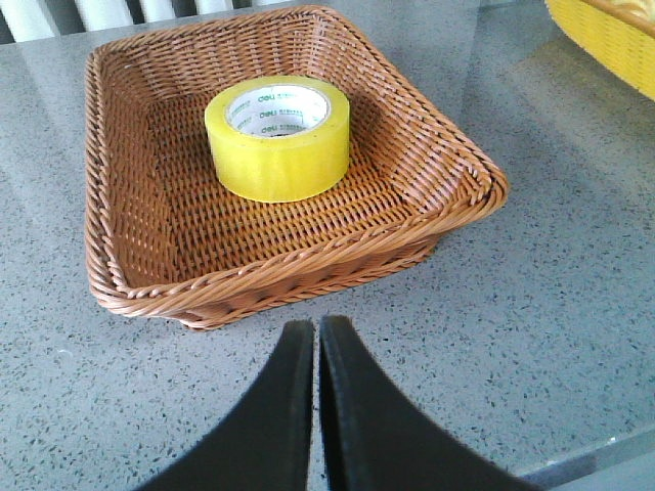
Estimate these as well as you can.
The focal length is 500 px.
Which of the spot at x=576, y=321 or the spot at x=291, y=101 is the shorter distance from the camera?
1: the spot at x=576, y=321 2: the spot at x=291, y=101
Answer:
1
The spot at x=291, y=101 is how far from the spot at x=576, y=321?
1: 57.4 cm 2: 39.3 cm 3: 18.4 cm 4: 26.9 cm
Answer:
4
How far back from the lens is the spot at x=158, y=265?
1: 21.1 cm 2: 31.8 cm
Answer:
2
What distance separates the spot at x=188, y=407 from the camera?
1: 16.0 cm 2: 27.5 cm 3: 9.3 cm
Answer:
2
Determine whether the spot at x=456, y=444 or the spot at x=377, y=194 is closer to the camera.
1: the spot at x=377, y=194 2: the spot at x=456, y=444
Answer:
2
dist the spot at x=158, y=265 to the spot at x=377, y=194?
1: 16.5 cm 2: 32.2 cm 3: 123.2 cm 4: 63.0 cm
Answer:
1
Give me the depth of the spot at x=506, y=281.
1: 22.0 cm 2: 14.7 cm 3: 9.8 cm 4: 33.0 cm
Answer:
4
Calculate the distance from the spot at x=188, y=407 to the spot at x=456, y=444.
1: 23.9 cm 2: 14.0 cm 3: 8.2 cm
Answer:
1
